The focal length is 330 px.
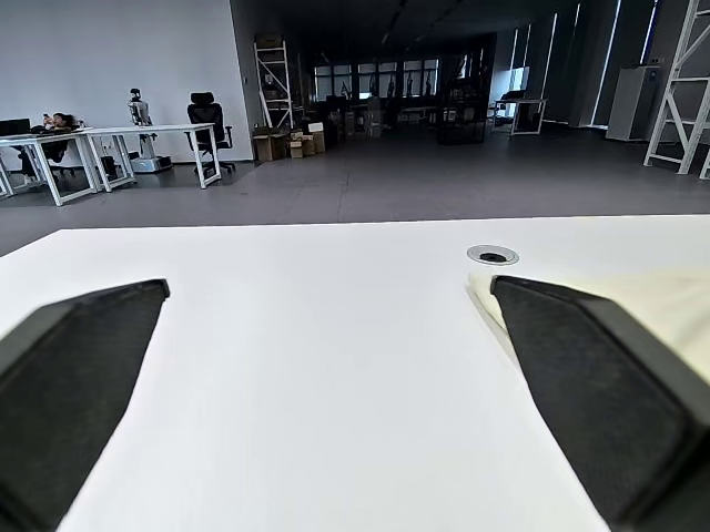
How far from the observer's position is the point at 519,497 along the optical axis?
183 millimetres

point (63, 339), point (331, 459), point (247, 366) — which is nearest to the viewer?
point (63, 339)

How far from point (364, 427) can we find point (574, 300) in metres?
0.190

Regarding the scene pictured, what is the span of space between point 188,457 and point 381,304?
23.1 cm

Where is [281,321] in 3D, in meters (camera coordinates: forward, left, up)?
(0.352, 0.077, -0.043)

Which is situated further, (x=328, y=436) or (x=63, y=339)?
(x=328, y=436)

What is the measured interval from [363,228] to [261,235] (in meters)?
0.193

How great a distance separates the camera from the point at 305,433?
0.224 m

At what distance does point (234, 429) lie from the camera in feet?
0.753

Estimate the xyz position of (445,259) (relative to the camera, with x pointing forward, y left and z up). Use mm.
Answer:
(487, -133, 31)

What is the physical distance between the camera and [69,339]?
61mm

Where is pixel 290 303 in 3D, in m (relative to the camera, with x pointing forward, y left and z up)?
(0.389, 0.074, -0.025)

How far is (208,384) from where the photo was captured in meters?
0.271

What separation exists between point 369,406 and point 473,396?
77 millimetres

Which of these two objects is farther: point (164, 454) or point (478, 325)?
point (478, 325)

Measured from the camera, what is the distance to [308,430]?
22.7 cm

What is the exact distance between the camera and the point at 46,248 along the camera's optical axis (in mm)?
604

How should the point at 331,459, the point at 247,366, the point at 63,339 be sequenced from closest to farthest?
the point at 63,339, the point at 331,459, the point at 247,366

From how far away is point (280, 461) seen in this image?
0.207 metres

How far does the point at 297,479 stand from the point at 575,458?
17.0 cm

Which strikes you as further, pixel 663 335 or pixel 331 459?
pixel 663 335

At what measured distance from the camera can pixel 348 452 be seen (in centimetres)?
21.1

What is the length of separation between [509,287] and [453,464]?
0.156 m
